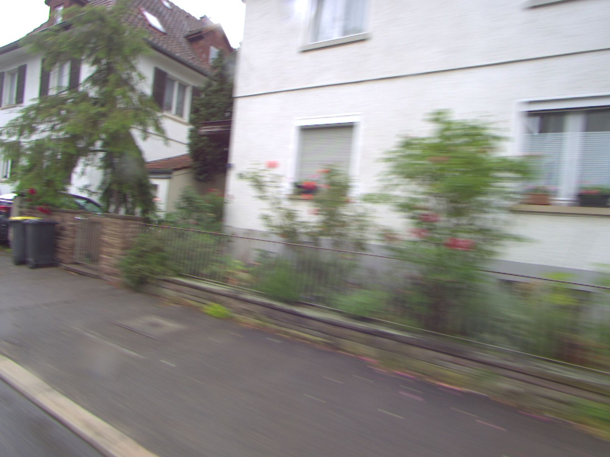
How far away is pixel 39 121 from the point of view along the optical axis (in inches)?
354

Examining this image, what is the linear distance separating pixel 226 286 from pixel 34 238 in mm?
4232

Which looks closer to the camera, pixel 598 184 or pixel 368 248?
pixel 598 184

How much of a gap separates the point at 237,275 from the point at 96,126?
446 cm

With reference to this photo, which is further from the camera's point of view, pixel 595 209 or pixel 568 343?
pixel 595 209

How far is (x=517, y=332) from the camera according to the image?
3.73 metres

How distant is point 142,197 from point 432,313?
789 centimetres

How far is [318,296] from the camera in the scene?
4.95m

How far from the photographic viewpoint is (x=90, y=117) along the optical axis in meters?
7.47

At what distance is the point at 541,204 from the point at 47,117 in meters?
9.50

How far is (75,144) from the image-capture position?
30.6 feet

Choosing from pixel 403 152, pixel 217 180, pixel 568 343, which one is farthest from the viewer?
pixel 217 180

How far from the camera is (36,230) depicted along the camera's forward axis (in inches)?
288

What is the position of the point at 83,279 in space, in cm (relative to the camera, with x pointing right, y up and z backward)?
(-399, -89, -685)

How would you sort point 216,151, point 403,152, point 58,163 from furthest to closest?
point 216,151 > point 58,163 > point 403,152

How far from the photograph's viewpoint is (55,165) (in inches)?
311

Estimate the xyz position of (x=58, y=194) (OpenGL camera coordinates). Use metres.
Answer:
(-5.05, 0.67, -7.86)

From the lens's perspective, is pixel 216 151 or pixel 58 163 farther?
pixel 216 151

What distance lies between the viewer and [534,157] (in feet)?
10.8

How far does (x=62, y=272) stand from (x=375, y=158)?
6433 millimetres

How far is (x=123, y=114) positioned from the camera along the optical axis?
923 centimetres

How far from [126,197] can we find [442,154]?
8188 millimetres

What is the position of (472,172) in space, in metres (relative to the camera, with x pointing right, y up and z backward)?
(1.63, 0.52, -3.63)
